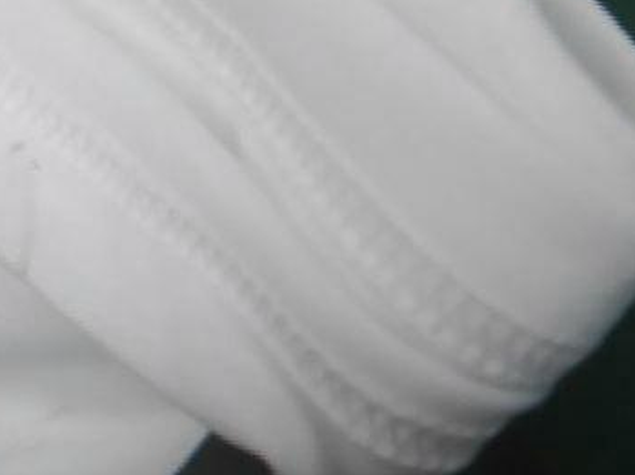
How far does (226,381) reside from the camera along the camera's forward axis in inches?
3.81

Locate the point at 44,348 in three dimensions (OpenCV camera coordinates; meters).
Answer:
(-0.037, 0.015, 0.126)

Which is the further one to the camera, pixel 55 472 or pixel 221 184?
pixel 55 472

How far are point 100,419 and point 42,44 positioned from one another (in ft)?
0.169

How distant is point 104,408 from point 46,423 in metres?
0.011

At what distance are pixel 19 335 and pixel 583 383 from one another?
7.6cm

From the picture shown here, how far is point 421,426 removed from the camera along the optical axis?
95 mm

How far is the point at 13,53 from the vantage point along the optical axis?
0.106 meters

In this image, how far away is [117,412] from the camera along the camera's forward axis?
12.4 cm

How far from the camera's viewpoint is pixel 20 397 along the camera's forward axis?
13.1 cm

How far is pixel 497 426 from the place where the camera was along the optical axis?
0.097 meters

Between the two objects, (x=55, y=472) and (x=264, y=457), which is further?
(x=55, y=472)

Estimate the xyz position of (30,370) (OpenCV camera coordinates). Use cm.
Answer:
(-4.0, 1.9, 12.9)

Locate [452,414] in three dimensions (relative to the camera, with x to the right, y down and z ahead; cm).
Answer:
(1.4, 1.8, 9.5)

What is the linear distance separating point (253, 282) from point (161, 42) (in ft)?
0.097

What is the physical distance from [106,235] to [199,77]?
20 millimetres

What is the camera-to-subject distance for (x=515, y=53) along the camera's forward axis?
0.094 m

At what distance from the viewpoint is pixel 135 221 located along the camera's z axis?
100 mm

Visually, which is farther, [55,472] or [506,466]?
[55,472]

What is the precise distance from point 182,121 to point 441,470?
1.86 inches

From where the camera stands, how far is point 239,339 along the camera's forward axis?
96 mm
